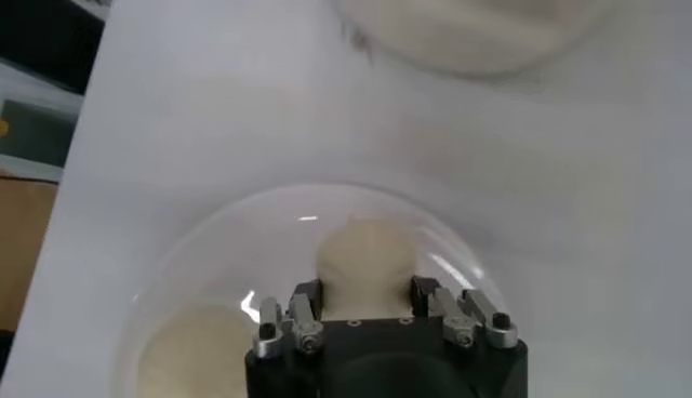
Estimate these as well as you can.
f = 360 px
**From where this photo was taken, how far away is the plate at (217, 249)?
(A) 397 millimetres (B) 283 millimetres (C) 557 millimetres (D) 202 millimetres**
(B)

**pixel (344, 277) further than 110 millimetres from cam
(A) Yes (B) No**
(A)

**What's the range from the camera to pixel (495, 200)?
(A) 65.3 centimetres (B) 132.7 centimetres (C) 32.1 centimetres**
(C)

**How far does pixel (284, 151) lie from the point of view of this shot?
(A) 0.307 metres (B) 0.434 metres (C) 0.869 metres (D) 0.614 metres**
(A)

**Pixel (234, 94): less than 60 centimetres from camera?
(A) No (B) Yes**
(B)

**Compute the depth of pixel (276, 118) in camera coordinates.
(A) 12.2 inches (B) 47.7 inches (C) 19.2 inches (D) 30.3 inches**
(A)

